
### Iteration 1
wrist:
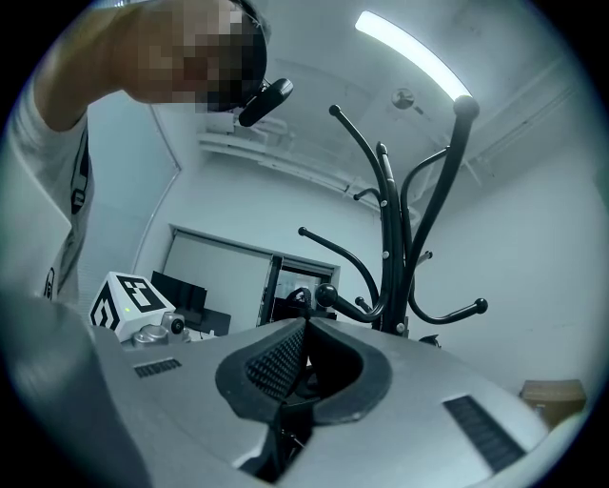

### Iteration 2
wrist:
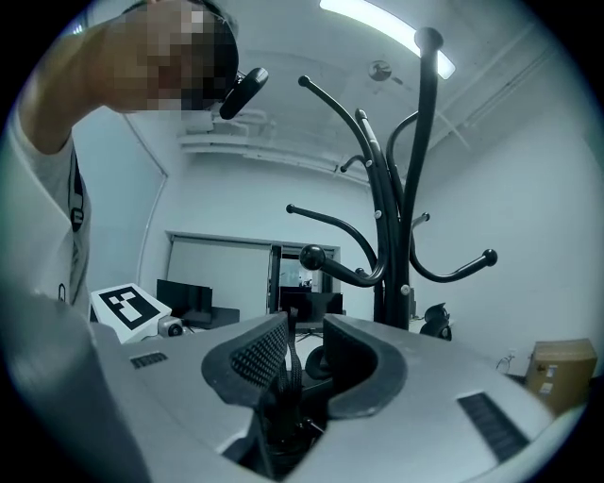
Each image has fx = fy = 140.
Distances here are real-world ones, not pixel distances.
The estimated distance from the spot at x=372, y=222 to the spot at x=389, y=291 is 2.2 m.
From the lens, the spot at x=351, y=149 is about 2.2 m away.
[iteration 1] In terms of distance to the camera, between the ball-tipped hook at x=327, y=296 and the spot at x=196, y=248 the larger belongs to the spot at x=196, y=248.
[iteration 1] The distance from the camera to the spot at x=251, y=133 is 1.6 m.
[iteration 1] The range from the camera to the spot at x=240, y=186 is 1.8 m.
